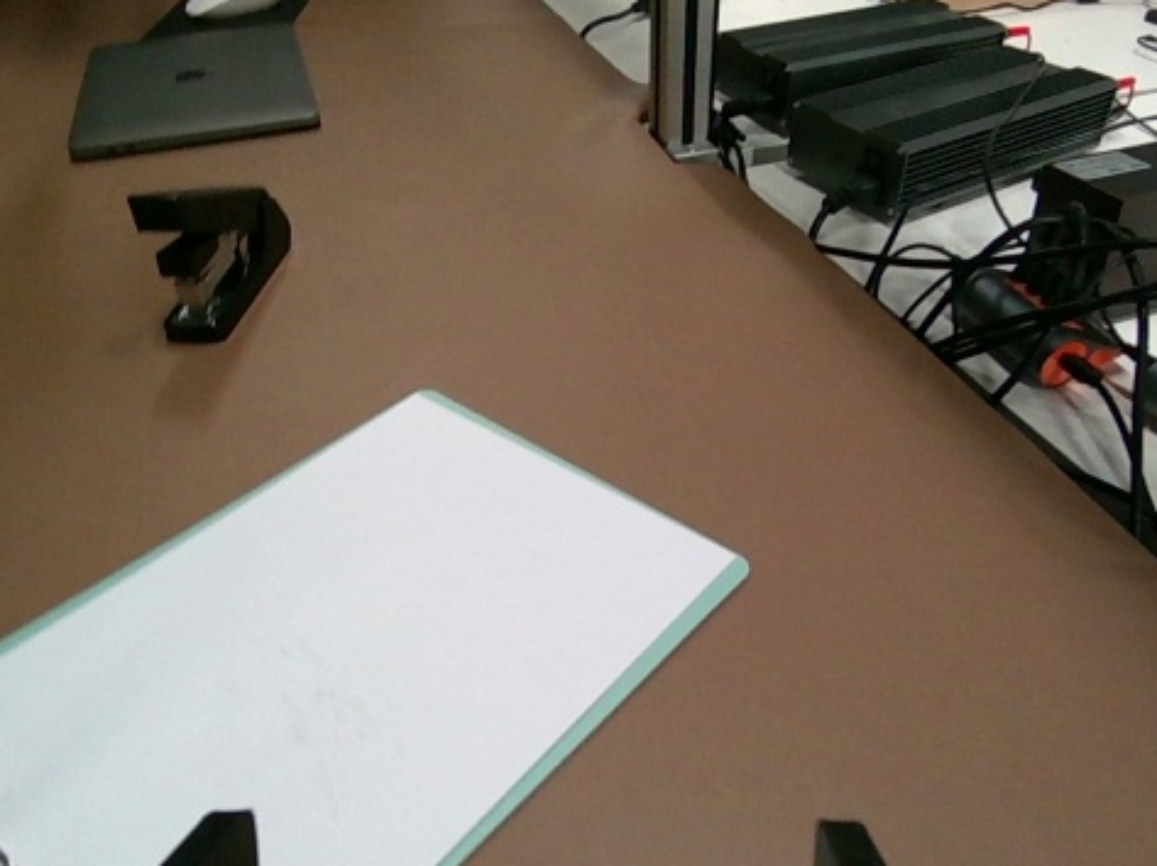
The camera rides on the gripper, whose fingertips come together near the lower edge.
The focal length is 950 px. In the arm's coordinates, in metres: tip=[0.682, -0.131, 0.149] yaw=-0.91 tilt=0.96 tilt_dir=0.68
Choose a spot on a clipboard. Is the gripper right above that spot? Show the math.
Clipboard: at (365, 656)
Going straight down, the gripper lands: below the picture
Offset right in the picture ~ -0.091 m
Offset up in the picture ~ 0.165 m
Picture right, in the arm's axes = (cos(yaw), sin(yaw)) = (cos(-0.91), sin(-0.91)) = (0.614, -0.790)
Picture up, in the arm's axes = (-sin(yaw), cos(yaw)) = (0.790, 0.614)
Move = offset right * picture right + offset up * picture up = -0.091 * (0.614, -0.790) + 0.165 * (0.790, 0.614) = (0.074, 0.173) m
Goal = tip + move = (0.682, -0.131) + (0.074, 0.173) = (0.756, 0.042) m
Distance to move = sqrt(0.074**2 + 0.173**2) = 0.188 m
Lined up (within 0.02 m)? 0.188 >= 0.02, so no
